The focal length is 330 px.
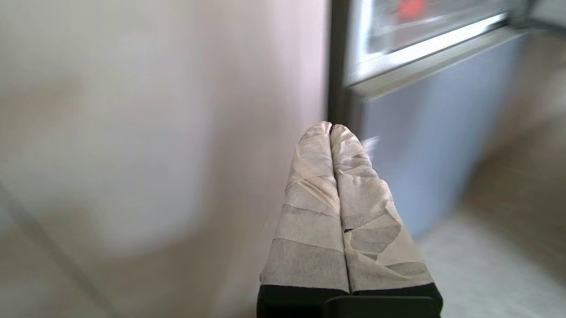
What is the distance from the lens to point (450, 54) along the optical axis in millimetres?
710

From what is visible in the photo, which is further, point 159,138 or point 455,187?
point 455,187

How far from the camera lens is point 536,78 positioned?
4.032 ft

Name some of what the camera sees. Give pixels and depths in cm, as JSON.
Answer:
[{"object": "red fruit", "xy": [412, 4], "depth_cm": 59.3}]

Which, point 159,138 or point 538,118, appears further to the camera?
point 538,118

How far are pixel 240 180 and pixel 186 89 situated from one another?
0.224m

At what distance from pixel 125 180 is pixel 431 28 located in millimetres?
632

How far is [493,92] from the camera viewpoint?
878mm

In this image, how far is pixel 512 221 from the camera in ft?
4.223

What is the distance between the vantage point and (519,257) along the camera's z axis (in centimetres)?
117.6

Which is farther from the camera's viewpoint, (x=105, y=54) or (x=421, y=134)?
(x=421, y=134)

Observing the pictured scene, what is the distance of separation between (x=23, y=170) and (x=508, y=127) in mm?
1662

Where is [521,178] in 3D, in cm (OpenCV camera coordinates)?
(109.1, 9.0, 145.2)

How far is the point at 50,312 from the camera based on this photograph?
51.7 centimetres

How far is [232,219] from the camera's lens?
0.675m

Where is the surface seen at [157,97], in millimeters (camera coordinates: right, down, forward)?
(-161, -79, 435)

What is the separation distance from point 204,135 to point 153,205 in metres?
0.137

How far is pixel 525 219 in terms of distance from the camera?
1294 mm
